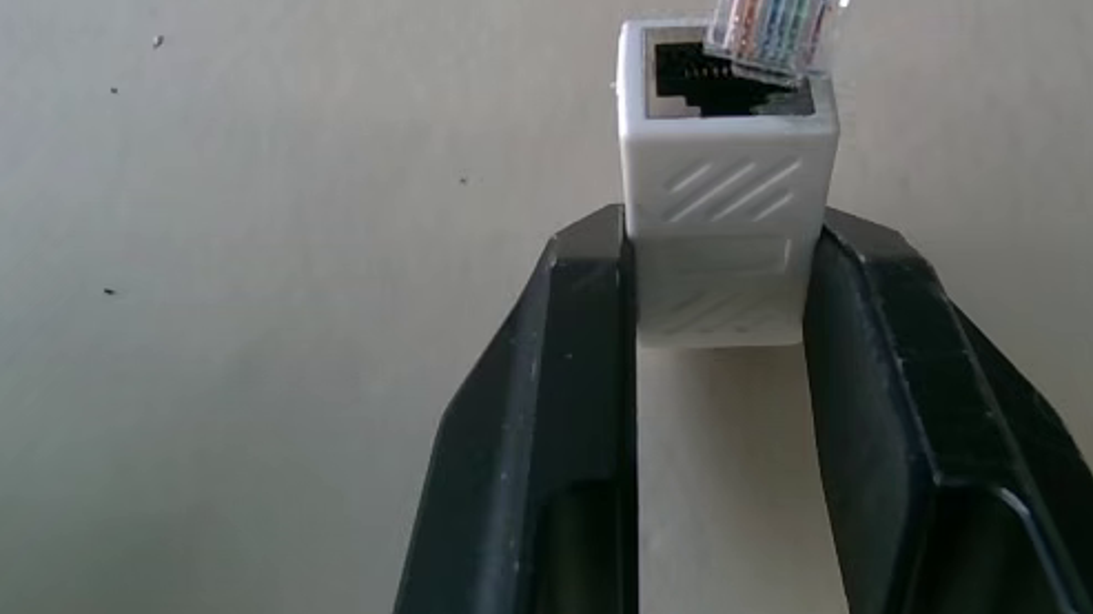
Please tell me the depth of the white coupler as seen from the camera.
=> ~0.086 metres
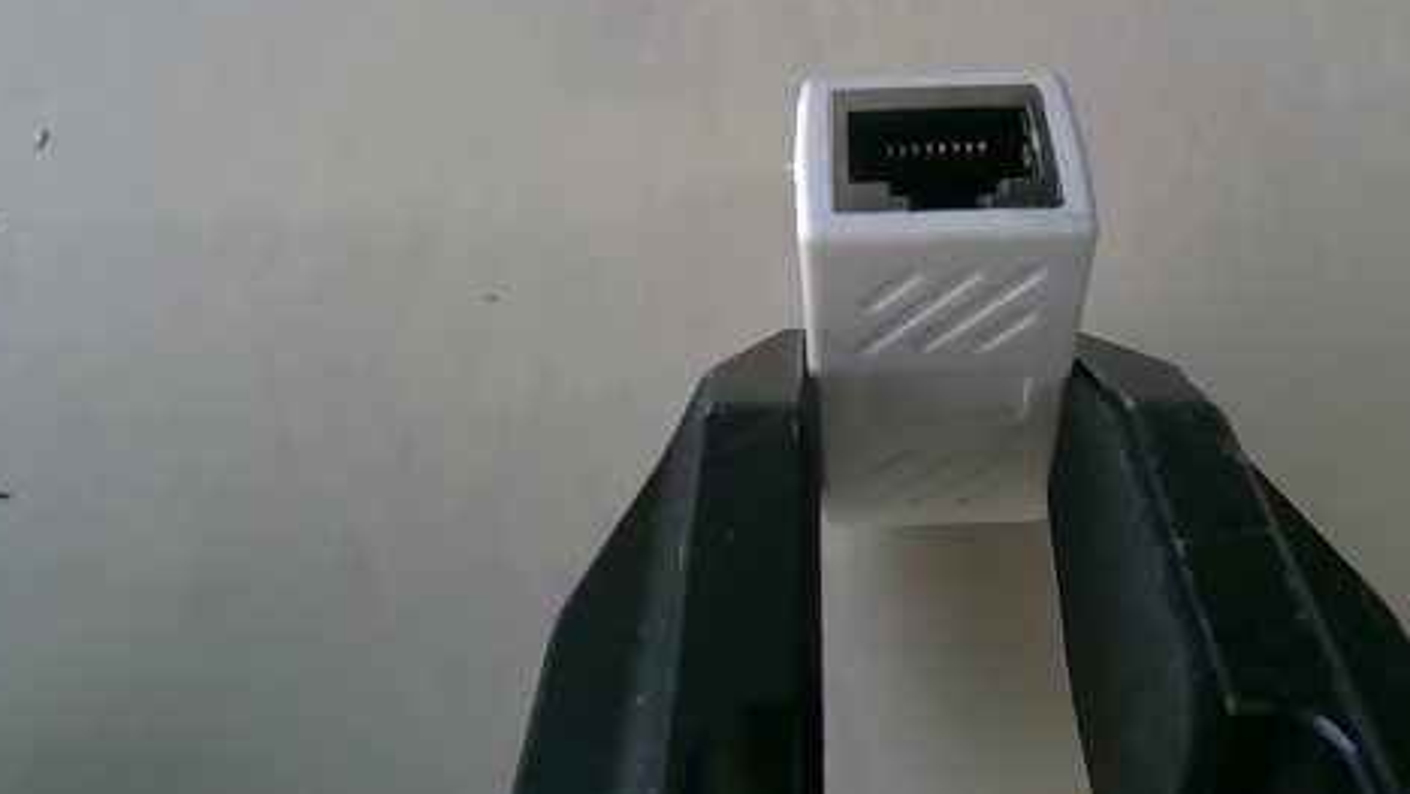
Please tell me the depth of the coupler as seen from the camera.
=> ~0.082 metres
